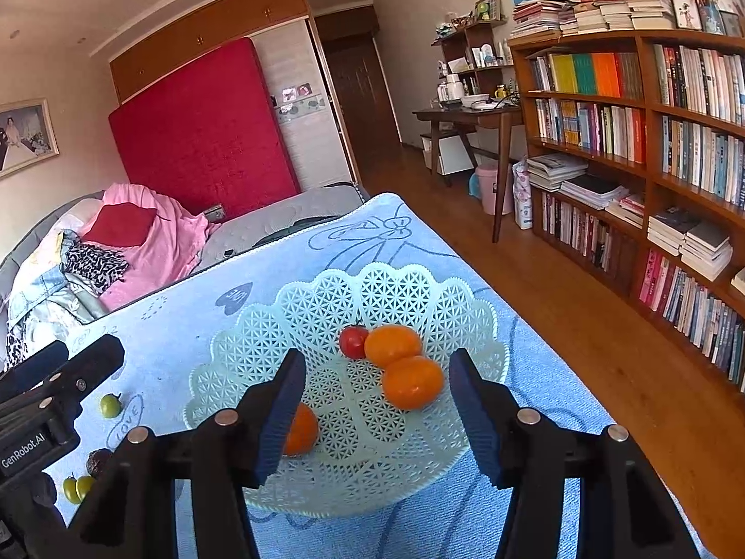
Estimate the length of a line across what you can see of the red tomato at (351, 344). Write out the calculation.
Physical size: about 2.8 cm
Endpoints: (350, 358), (354, 324)
Size in the image = sqrt((354 - 350)^2 + (358 - 324)^2) = 34 px
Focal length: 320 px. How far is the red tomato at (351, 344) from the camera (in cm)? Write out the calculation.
Depth = focal length * physical size / size in the image = 320 * 2.8 / 34 = 26.4 cm
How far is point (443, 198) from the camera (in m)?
2.519
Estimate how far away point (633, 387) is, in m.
0.751
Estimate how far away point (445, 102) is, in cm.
186.9
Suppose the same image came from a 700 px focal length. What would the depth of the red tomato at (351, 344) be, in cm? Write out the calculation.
Depth = focal length * physical size / size in the image = 700 * 2.8 / 34 = 57.6 cm
